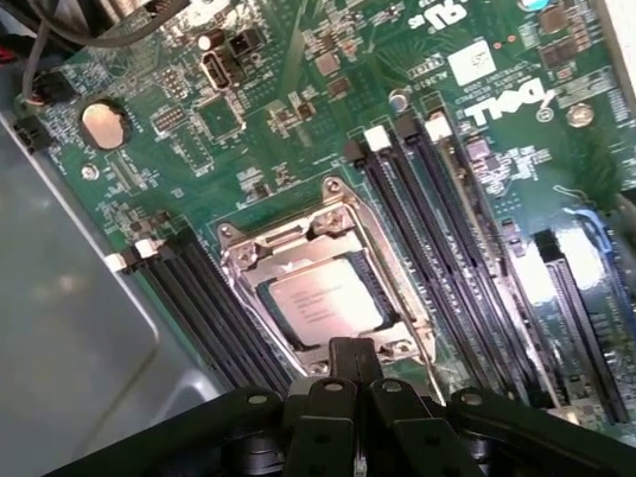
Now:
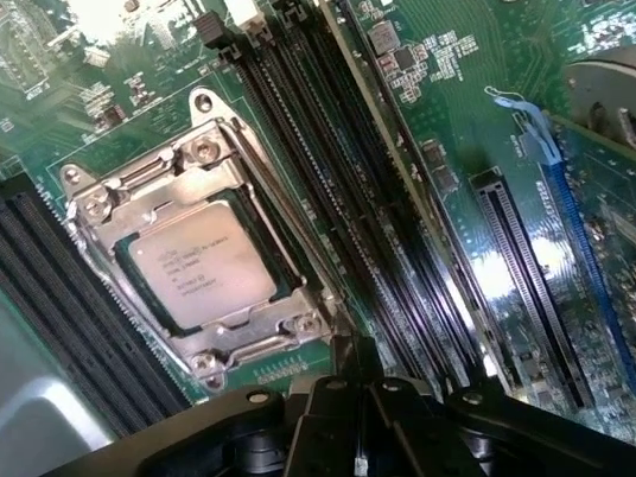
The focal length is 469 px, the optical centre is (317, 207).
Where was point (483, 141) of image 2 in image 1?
[550, 223]
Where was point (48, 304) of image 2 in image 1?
[200, 320]
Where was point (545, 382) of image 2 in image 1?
[589, 399]
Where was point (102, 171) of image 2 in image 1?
[249, 229]
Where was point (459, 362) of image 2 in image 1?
[520, 379]
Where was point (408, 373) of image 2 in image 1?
[478, 385]
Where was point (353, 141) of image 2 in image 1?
[448, 222]
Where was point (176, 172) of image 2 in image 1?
[309, 237]
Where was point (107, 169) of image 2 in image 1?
[253, 227]
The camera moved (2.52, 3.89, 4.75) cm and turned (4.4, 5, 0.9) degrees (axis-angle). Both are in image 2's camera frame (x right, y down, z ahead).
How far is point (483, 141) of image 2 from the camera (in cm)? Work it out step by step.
In image 1: (550, 223)
Lens distortion: small
With the camera's turn undone = (550, 223) rotated by (-4.4, -5, -0.9) degrees = (502, 255)
Disparity in y = 255 − 141 = 114 px
Pixels from centre = 255 − 207 = 48 px
Depth = (focal length × move down − pixels from centre × move ahead) / disparity = (469 × 3.89 − 48 × 4.75) / 114 = (1824.41 − 228) / 114 = 1596.41 / 114 = 14.0 cm
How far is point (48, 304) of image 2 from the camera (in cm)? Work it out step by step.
In image 1: (200, 320)
Lens distortion: small
With the camera's turn undone = (200, 320) rotated by (-4.4, -5, -0.9) degrees = (154, 365)
Disparity in x = 154 − 48 = 106 px
Pixels from centre = 154 − 317 = -163 px
Depth = (focal length × move right − pixels from centre × move ahead) / disparity = (469 × 2.52 − (-163) × 4.75) / 106 = (1181.88 − (-774.25)) / 106 = 1956.13 / 106 = 18.5 cm
